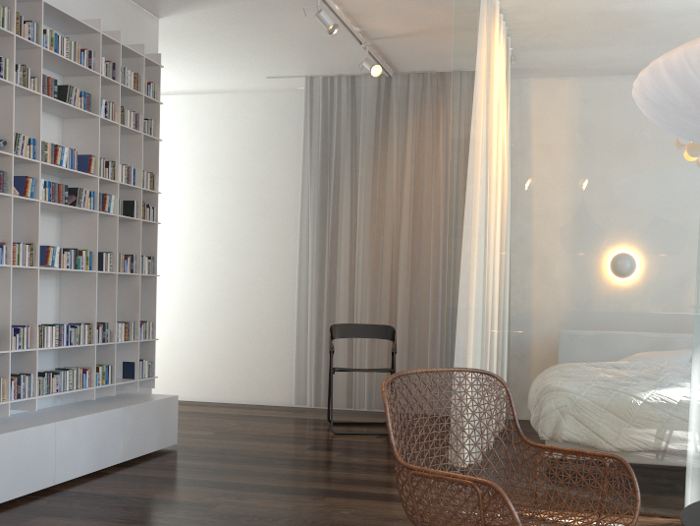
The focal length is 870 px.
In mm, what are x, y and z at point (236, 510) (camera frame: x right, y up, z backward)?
(-511, -1108, -3850)

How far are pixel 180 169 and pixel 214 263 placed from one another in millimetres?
914

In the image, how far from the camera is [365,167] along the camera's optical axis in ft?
23.4

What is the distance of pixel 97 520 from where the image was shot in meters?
3.64

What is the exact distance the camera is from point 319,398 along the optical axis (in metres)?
7.13

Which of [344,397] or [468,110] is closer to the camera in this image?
[468,110]

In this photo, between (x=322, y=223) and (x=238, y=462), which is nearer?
(x=238, y=462)

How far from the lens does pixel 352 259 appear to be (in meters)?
7.13

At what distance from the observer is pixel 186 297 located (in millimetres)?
7896

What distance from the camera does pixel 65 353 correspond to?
484 cm

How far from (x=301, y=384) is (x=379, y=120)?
7.43 feet

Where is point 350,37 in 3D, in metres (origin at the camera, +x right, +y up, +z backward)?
(0.00, 1.57, -6.22)

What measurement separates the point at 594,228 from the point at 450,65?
337 centimetres

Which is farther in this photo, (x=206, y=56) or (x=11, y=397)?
(x=206, y=56)

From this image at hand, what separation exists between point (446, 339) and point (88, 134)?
2.33 metres

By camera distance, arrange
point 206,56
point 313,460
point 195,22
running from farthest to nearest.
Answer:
point 206,56
point 195,22
point 313,460

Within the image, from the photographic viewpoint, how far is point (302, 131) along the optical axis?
729 cm

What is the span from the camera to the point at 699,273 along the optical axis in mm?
3646

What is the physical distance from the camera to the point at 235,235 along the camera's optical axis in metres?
7.79

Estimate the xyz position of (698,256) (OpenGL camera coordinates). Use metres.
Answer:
(1.48, 0.03, -3.65)

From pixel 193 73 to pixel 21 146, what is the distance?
330 centimetres

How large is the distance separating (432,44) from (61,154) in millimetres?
2899

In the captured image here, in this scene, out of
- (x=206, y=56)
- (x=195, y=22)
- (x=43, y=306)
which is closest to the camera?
(x=43, y=306)
